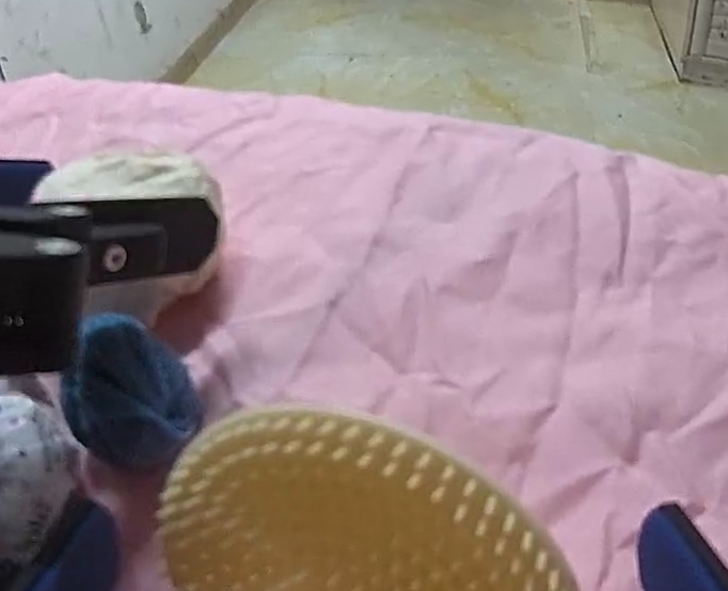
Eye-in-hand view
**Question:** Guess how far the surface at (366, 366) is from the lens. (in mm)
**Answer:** Maybe 161mm.

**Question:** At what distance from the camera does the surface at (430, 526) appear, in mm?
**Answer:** Maybe 96mm.

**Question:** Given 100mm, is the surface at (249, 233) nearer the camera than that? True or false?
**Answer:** false

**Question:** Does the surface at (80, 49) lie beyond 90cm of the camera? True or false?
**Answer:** true

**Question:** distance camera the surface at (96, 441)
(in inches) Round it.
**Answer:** It's about 5in away.

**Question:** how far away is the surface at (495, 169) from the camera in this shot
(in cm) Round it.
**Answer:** Around 20cm.

